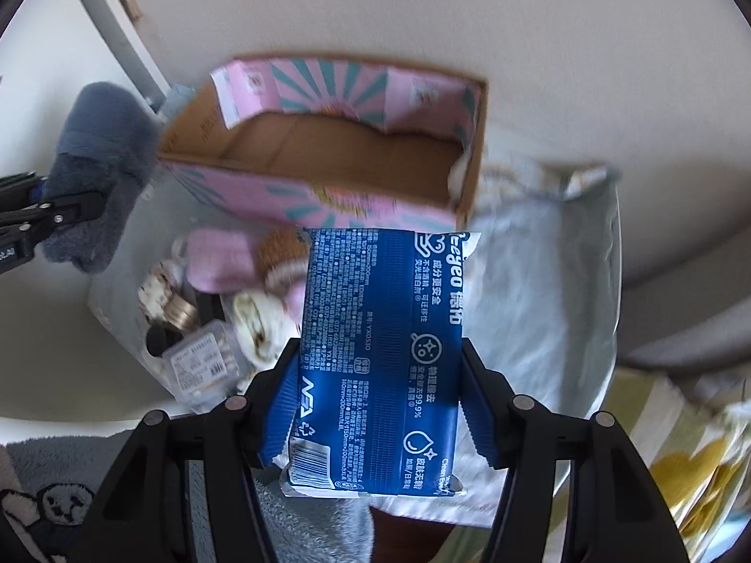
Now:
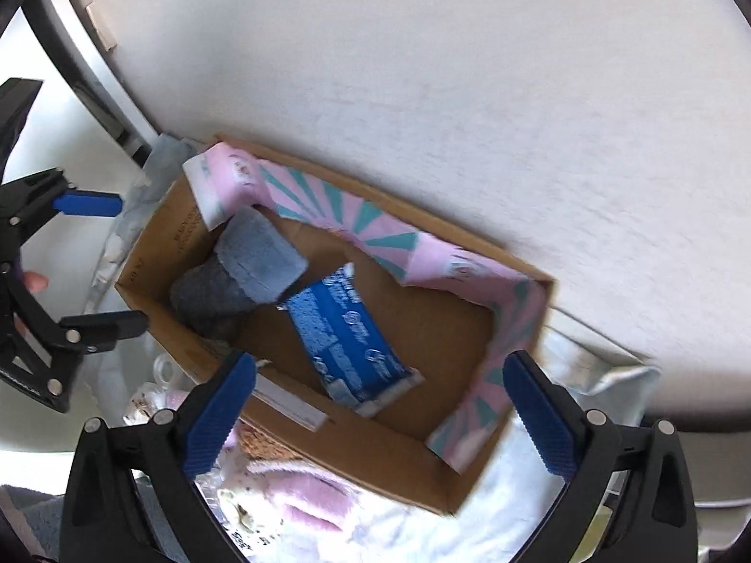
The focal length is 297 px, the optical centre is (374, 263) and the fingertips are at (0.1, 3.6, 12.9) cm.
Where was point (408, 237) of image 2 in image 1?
[381, 79]
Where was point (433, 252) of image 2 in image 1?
[400, 86]
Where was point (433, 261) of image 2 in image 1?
[402, 95]
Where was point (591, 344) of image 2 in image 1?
[551, 161]
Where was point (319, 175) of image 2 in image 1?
[315, 57]
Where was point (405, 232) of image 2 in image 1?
[379, 75]
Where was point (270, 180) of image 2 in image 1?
[277, 76]
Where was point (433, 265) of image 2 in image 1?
[402, 100]
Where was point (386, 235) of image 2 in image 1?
[366, 87]
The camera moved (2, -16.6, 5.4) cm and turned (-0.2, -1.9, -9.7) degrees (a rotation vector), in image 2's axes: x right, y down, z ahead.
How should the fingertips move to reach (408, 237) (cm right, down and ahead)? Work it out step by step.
In image 1: (381, 79)
Lens distortion: too large to triangulate
Depth by eye ≈ 20.3 cm
Right of the camera = (x − centre x) × depth / focal length = (408 − 374) × 20.3 / 297 = 2.3 cm
Down from the camera = (y − centre y) × depth / focal length = (237 − 263) × 20.3 / 297 = -1.8 cm
Offset = (right, down, depth) − fingertips = (2.3, -1.8, 20.3) − (0.1, 3.6, 12.9) = (2.2, -5.4, 7.4) cm
Between the fingers? no
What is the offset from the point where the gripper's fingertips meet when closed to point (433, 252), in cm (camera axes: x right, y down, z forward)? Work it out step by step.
In image 1: (400, 86)
Lens distortion: too large to triangulate
Depth by eye ≈ 20.1 cm
Right of the camera = (x − centre x) × depth / focal length = (433 − 374) × 20.1 / 297 = 4.0 cm
Down from the camera = (y − centre y) × depth / focal length = (252 − 263) × 20.1 / 297 = -0.7 cm
Offset = (right, down, depth) − fingertips = (4.0, -0.7, 20.1) − (0.1, 3.6, 12.9) = (3.9, -4.3, 7.2) cm
Between the fingers? no
